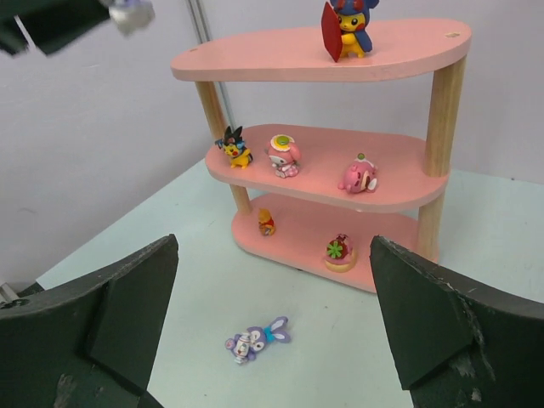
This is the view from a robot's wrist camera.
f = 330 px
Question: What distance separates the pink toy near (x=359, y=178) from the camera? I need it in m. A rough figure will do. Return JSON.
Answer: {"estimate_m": 0.40}

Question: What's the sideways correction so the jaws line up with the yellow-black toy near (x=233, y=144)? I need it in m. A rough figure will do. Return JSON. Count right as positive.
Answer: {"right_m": -0.06}

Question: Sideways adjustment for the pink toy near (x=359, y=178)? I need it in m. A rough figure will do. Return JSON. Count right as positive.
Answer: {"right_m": 0.10}

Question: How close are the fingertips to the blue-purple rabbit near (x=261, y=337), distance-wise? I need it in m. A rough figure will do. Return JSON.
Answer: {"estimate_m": 0.37}

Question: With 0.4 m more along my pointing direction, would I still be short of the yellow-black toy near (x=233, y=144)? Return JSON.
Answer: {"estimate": false}

